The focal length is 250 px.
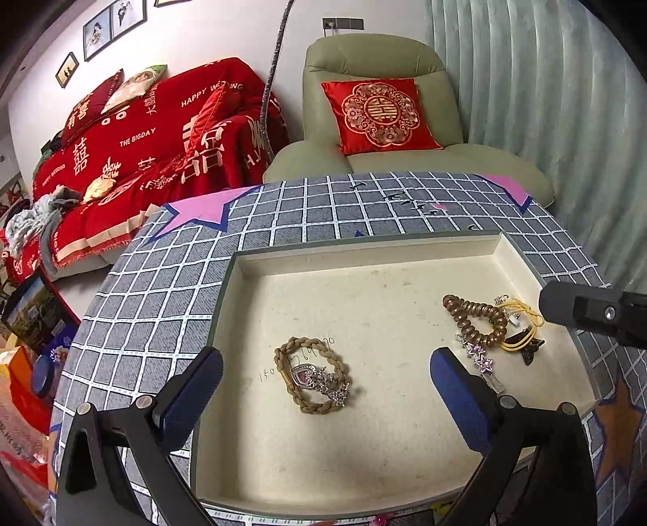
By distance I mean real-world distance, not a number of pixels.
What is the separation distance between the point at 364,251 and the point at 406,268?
46 millimetres

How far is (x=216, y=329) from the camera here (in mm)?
173

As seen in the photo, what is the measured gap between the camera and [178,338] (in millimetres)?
200

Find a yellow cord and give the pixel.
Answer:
[522, 324]

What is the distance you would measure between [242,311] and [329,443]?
0.440 feet

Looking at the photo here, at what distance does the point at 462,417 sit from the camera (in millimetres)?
71

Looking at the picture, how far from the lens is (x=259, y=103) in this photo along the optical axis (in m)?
1.064

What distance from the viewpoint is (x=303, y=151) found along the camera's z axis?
0.695 meters

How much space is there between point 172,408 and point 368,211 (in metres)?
0.311

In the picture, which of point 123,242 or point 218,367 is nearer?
point 218,367

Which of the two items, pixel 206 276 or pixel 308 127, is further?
pixel 308 127

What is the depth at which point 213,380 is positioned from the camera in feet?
0.309

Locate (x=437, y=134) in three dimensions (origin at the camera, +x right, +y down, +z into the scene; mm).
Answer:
(495, -637, 906)

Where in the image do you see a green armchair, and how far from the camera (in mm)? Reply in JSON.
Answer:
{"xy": [380, 65], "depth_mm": 831}

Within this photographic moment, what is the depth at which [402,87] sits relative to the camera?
0.799 m

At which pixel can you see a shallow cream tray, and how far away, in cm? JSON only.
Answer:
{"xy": [502, 247], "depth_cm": 23.0}

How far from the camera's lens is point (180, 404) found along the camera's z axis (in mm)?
67

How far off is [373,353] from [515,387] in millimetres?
124

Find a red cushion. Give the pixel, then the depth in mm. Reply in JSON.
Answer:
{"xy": [380, 113], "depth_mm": 798}

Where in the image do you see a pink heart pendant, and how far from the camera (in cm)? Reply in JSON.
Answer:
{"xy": [301, 374], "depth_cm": 16.4}

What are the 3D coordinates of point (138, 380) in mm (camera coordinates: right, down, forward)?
(-174, 95, 167)

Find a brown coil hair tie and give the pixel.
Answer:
(473, 320)

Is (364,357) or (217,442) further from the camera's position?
(364,357)
